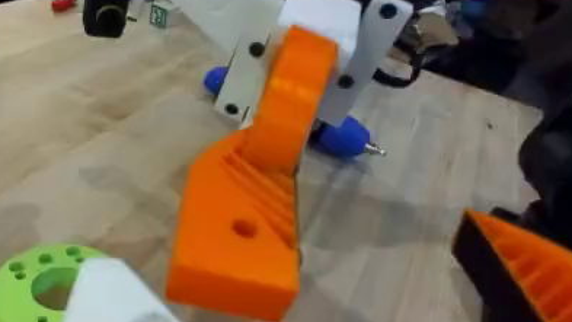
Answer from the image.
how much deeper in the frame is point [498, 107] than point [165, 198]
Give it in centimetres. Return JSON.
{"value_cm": 41.8}
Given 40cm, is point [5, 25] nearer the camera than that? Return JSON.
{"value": false}
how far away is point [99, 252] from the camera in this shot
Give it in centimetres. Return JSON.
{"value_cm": 37.1}
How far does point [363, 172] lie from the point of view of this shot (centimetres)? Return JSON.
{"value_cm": 59.0}
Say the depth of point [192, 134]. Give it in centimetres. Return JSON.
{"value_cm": 56.4}
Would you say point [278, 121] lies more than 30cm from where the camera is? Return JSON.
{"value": false}
